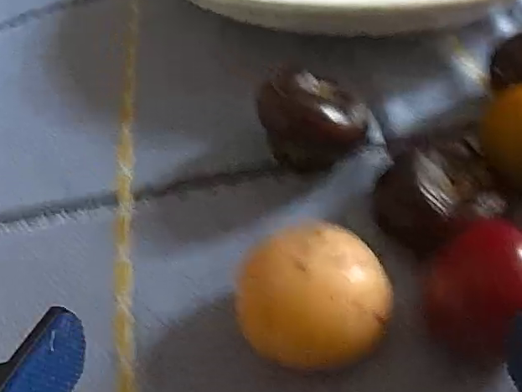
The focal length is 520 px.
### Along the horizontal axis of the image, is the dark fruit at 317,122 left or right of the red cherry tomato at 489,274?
left

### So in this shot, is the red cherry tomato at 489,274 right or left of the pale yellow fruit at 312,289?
right

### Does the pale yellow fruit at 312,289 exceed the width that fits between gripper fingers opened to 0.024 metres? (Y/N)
Y

